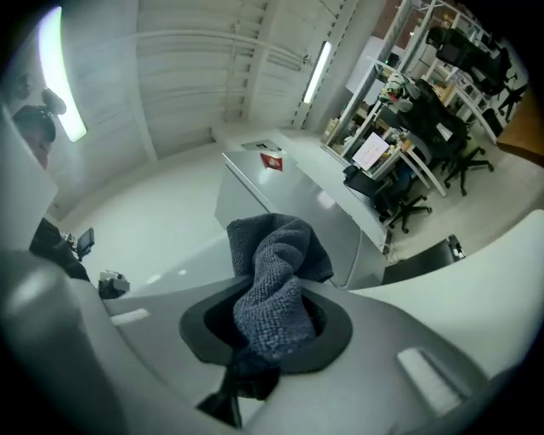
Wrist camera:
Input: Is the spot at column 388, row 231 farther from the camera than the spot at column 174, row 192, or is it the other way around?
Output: the spot at column 388, row 231
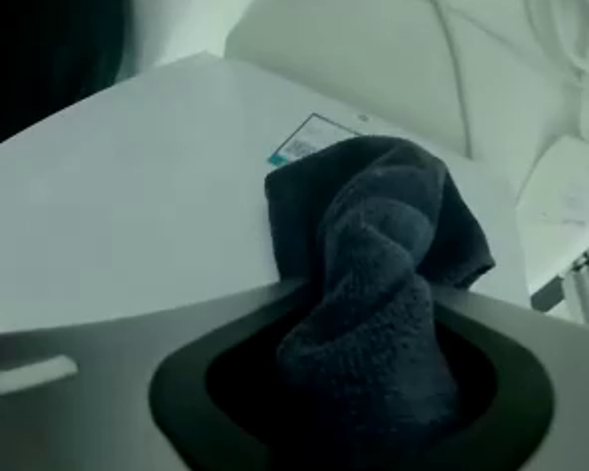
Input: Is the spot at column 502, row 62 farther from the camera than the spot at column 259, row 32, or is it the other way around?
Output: the spot at column 259, row 32
